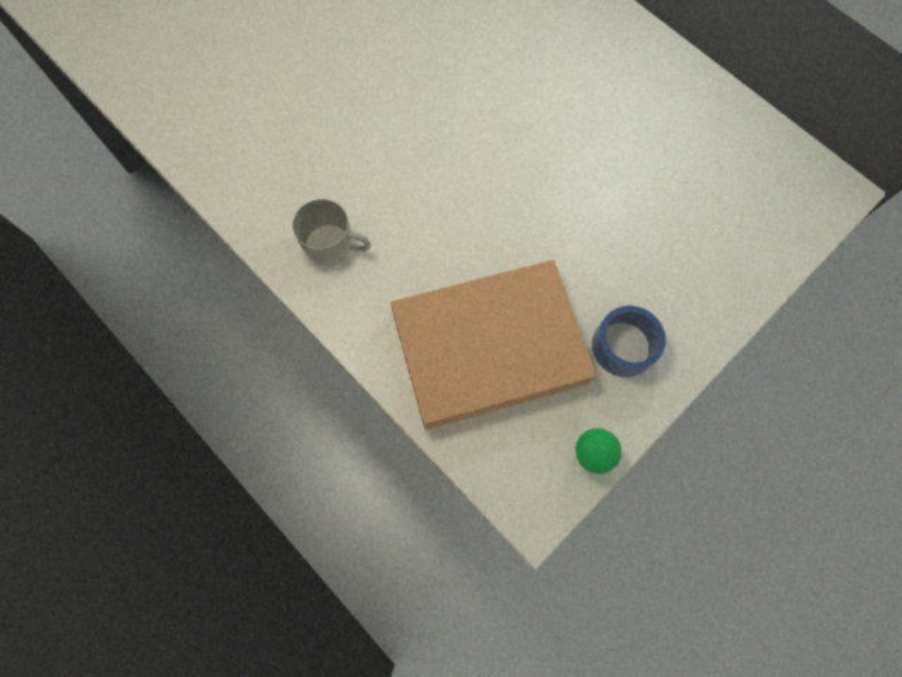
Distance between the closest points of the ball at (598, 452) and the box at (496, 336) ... 66 millimetres
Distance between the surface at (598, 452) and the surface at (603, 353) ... 146 millimetres
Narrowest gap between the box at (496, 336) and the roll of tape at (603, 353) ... 21 millimetres
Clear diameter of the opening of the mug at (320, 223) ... 79 millimetres
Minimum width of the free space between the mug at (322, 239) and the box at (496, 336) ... 97 millimetres
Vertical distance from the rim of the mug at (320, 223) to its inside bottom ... 70 millimetres
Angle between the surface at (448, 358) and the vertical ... 90 degrees
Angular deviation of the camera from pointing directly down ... 18 degrees
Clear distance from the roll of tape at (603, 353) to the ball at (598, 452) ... 91 millimetres
